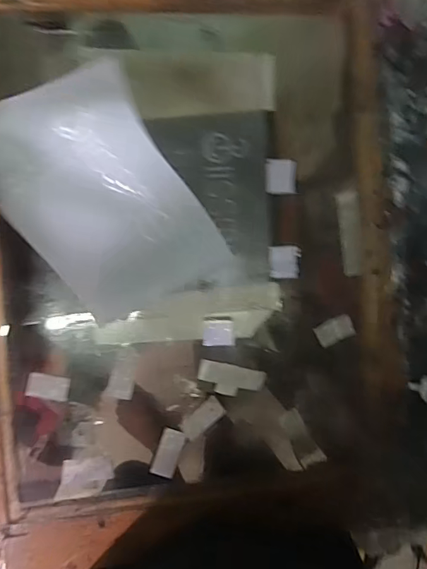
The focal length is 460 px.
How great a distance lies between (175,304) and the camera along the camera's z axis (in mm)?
531

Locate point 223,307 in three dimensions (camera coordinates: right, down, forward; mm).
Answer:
(13, 27, 538)

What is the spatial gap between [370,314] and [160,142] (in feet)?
1.079

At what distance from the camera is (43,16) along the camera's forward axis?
50.8 cm

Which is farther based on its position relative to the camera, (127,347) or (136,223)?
(127,347)

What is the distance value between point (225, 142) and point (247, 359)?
0.839 feet

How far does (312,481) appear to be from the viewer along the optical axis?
54.9 cm

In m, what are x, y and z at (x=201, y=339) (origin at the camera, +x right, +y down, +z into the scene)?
(-0.013, 0.065, 0.538)

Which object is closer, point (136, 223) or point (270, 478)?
point (136, 223)

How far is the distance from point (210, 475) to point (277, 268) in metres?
0.261

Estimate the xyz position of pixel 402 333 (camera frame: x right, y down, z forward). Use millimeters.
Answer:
(236, 61, 561)

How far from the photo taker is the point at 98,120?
1.367 feet

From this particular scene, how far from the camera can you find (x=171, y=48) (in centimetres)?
54.1

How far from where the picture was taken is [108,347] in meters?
0.528

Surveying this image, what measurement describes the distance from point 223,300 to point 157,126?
21.6 centimetres

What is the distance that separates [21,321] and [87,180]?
180 mm

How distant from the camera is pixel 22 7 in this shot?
1.658ft

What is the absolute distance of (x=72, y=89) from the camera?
0.448 meters

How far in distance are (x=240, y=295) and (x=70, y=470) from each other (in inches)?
11.18

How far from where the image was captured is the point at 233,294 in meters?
0.540

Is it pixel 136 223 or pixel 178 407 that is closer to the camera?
pixel 136 223
